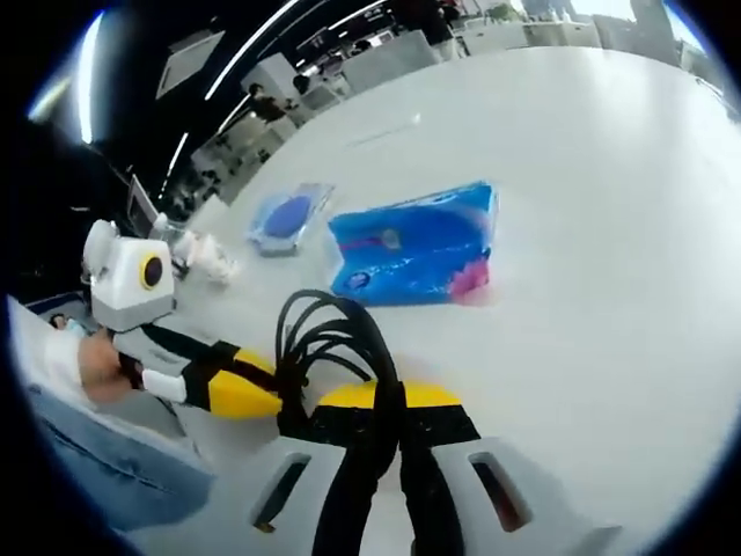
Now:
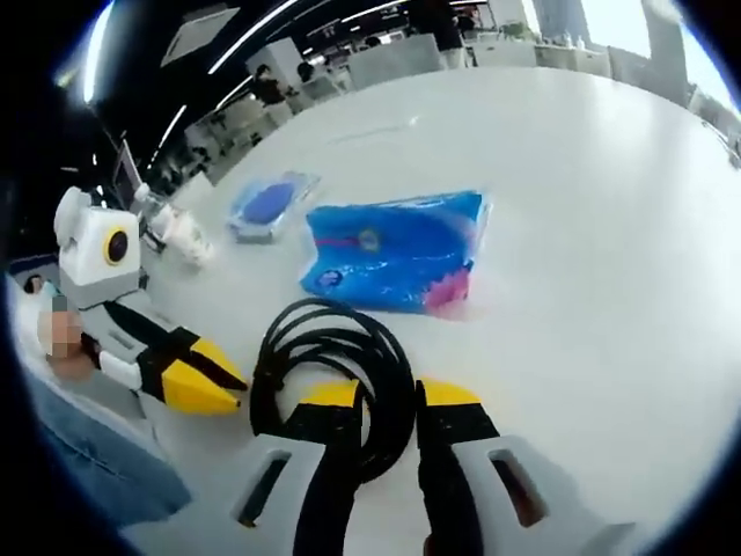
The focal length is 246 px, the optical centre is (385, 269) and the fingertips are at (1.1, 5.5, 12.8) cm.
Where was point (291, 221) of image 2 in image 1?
[313, 231]
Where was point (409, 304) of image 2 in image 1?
[435, 295]
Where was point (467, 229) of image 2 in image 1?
[480, 219]
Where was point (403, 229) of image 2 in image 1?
[421, 226]
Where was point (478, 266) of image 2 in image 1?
[495, 253]
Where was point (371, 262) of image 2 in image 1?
[395, 260]
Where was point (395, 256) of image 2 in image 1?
[417, 252]
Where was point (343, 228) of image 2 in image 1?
[366, 230]
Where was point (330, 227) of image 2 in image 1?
[353, 231]
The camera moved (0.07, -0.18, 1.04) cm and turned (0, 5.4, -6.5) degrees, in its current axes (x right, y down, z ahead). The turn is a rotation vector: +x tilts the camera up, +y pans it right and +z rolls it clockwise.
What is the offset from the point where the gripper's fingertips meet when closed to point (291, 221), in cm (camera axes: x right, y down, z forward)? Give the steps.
Match in image 1: (313, 231)
Lens distortion: small
Without the rotation = (313, 231) rotated by (0, -5.4, 6.5) degrees = (292, 220)
Disparity in x = 292 - 291 = 1 px, too small to triangulate
Estimated depth ≈ 28.0 cm
Right of the camera ≈ -11.5 cm
Down from the camera ≈ -5.9 cm
Offset = (right, down, depth) - fingertips = (-11.5, -5.9, 28.0) - (1.1, 5.5, 12.8) = (-12.6, -11.4, 15.2) cm
Between the fingers? no
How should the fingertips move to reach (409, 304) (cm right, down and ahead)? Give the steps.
Match in image 1: (435, 295)
Lens distortion: small
Without the rotation = (435, 295) rotated by (0, -5.4, 6.5) degrees = (408, 299)
Disparity in y = 299 - 304 = -5 px, too small to triangulate
Estimated depth ≈ 15.4 cm
Right of the camera = (x - centre x) · depth / focal length = (409 - 385) · 15.4 / 246 = 1.5 cm
Down from the camera = (y - centre y) · depth / focal length = (304 - 269) · 15.4 / 246 = 2.2 cm
Offset = (right, down, depth) - fingertips = (1.5, 2.2, 15.4) - (1.1, 5.5, 12.8) = (0.4, -3.3, 2.6) cm
Between the fingers? no
